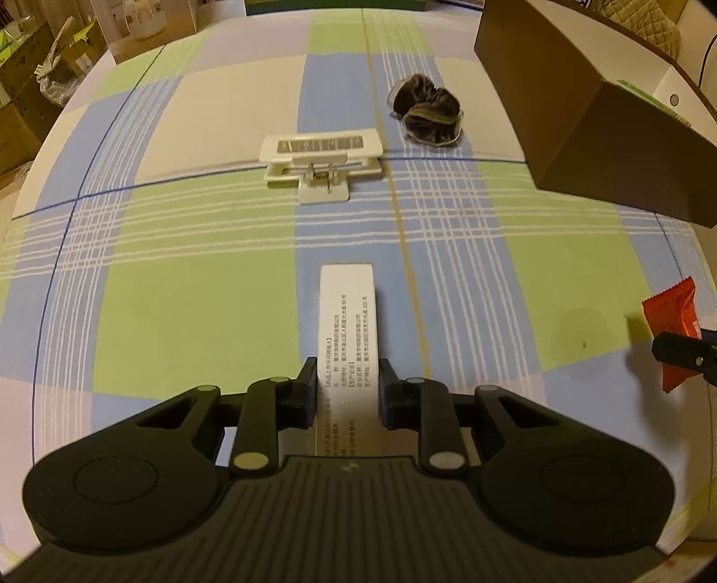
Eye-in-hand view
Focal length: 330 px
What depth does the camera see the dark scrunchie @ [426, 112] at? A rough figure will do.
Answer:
23 cm
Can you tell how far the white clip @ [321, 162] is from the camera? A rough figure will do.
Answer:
21 cm
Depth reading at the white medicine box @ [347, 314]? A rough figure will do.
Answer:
15 cm
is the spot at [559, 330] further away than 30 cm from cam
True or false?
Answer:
false
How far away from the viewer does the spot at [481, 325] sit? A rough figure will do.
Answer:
20 cm
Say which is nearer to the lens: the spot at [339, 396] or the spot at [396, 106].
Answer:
the spot at [339, 396]
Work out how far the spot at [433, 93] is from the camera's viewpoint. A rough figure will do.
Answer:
24 cm
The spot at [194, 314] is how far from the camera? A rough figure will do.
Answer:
19 cm
